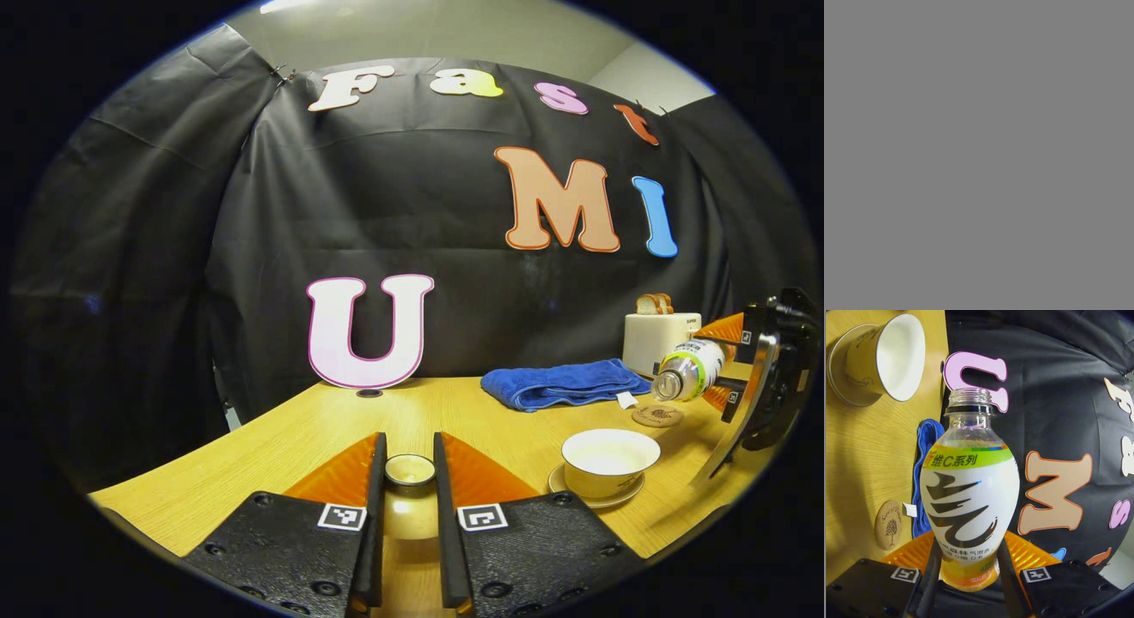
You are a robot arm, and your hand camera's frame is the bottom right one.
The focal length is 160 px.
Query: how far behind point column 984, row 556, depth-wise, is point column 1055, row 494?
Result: 49.6 cm, approximately.
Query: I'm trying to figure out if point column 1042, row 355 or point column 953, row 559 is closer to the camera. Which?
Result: It's point column 953, row 559.
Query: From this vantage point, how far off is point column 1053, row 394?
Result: 55.4 cm or so.
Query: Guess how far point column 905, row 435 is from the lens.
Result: It's roughly 31.0 cm from the lens.
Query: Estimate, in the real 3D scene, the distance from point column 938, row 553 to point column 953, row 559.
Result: About 1.2 cm.
